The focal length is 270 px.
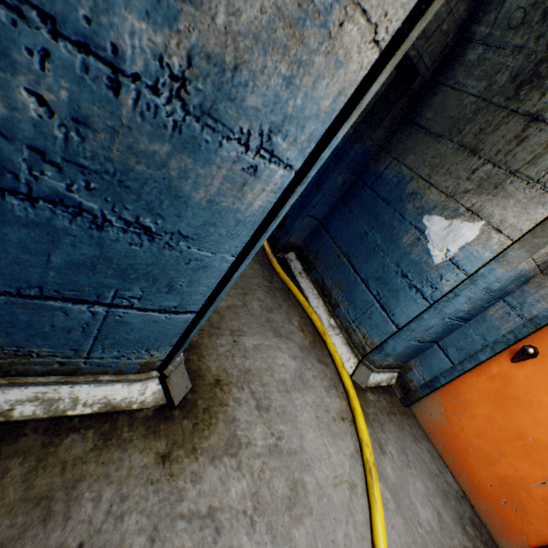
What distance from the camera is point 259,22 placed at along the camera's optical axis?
0.52 m

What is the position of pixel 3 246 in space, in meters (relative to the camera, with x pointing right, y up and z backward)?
(-0.64, 0.07, -0.65)

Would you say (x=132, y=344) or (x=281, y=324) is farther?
(x=281, y=324)

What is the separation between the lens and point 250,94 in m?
0.60

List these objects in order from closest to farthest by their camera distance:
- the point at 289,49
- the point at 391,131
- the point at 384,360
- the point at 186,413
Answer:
1. the point at 289,49
2. the point at 186,413
3. the point at 384,360
4. the point at 391,131

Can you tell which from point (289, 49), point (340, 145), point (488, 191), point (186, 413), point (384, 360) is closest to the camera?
point (289, 49)

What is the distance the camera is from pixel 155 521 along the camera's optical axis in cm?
106

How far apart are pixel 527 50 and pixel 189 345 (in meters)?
3.05

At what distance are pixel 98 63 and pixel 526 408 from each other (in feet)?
10.0

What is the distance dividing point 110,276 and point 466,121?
276cm

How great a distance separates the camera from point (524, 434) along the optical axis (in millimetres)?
2047

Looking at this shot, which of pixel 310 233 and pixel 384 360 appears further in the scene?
pixel 310 233

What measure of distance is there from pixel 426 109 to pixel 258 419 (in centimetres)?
293

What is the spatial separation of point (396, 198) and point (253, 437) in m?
2.28

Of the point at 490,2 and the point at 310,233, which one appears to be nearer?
the point at 490,2

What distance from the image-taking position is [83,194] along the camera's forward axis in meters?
0.63

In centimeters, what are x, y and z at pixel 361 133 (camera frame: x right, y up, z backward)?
(84, 135, -263)

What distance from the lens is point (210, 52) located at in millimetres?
524

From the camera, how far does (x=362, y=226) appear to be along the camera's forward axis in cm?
277

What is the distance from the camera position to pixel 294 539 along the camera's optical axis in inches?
50.9

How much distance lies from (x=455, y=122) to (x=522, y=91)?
427 mm

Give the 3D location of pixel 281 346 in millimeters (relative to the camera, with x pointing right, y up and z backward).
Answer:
(59, -588, -2229)

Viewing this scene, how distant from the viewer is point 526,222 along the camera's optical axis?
1806 millimetres
